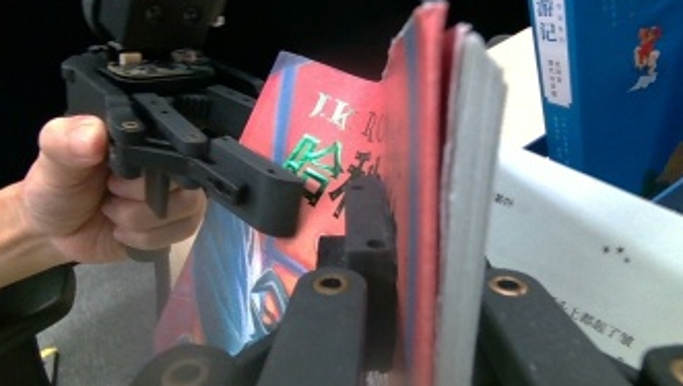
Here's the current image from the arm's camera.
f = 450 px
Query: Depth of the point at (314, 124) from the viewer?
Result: Estimated at 171 millimetres.
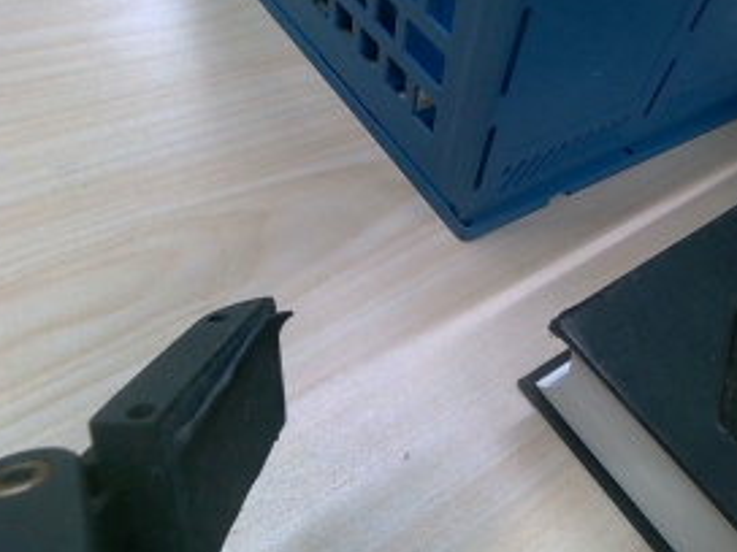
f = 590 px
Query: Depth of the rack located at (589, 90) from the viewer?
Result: Estimated at 178 millimetres.
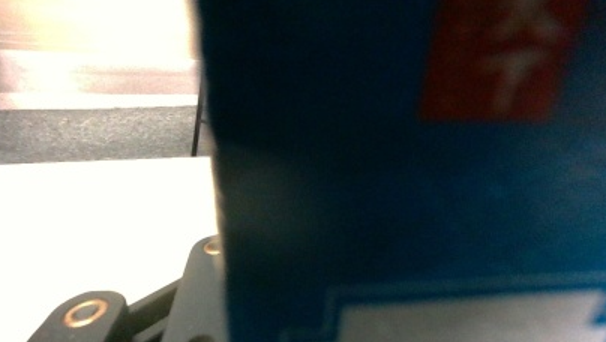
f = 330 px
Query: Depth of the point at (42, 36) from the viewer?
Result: Estimated at 1266 millimetres.
